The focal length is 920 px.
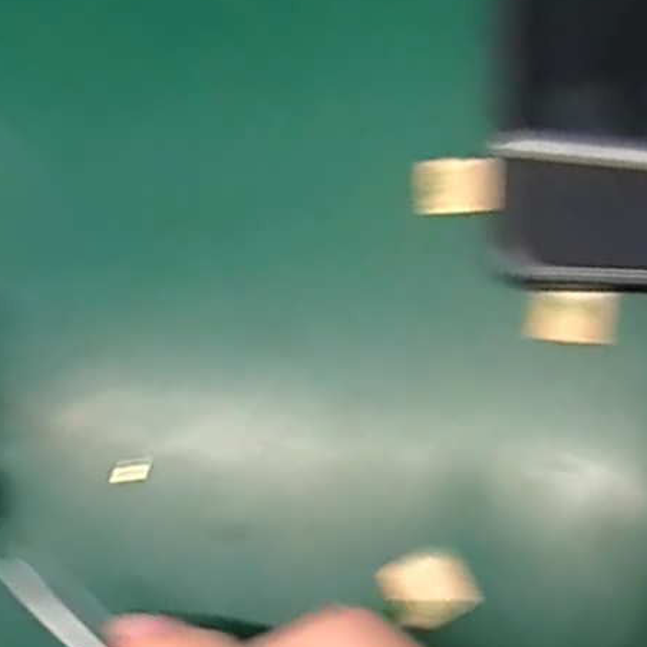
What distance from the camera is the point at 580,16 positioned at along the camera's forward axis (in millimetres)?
237

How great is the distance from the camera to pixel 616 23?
235 mm

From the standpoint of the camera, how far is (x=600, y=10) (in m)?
0.24

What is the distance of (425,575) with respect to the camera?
230 millimetres

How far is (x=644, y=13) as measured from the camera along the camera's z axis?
0.770 feet

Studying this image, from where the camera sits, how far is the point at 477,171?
24.6cm

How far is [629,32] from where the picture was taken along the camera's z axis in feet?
0.77

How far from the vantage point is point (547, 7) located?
0.781 ft
